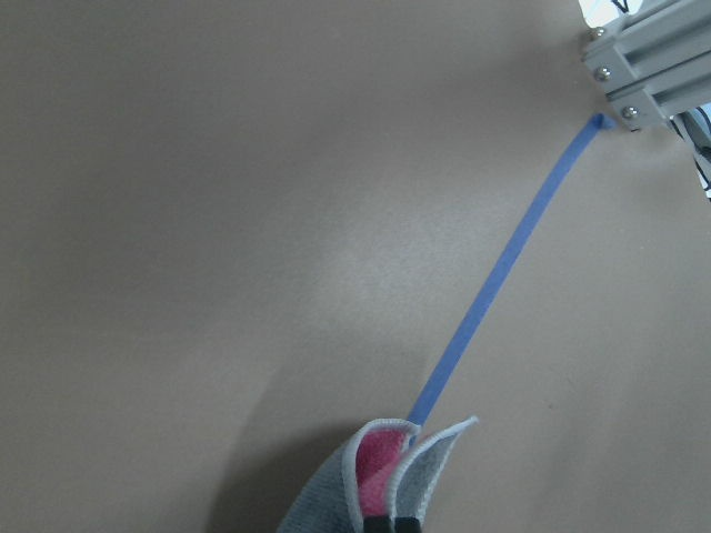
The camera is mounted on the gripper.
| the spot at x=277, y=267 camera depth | 225 mm |
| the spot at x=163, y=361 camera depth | 200 mm |
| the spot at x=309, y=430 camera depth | 224 mm |
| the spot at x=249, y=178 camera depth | 222 mm |
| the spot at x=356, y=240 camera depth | 244 mm |
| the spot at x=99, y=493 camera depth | 186 mm |
